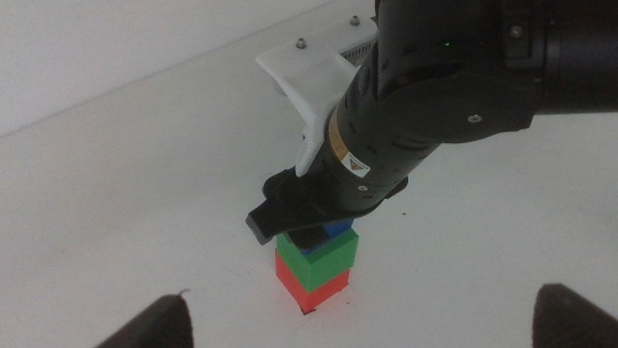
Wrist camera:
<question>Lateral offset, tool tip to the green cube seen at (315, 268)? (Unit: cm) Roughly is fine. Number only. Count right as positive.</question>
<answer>-3</answer>
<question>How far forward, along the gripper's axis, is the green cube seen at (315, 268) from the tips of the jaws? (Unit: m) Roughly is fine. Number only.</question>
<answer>0.30</answer>
